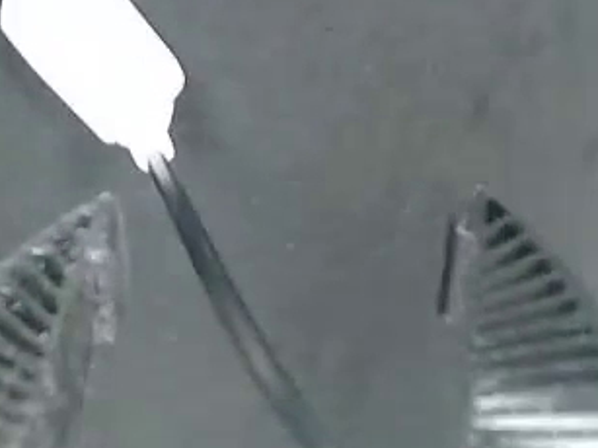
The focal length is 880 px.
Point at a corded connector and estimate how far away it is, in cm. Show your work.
Pixel: (67, 16)
Endpoints: (52, 88), (139, 12)
Size in the image = √((139 − 52)² + (88 − 12)²) = 116 px
Real size ≈ 3.4 cm
Depth = focal length × real size ÷ size in the image = 880 × 3.4 ÷ 116 = 25.8 cm
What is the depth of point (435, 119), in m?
0.29
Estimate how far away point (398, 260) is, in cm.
30.5
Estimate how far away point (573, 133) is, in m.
0.31
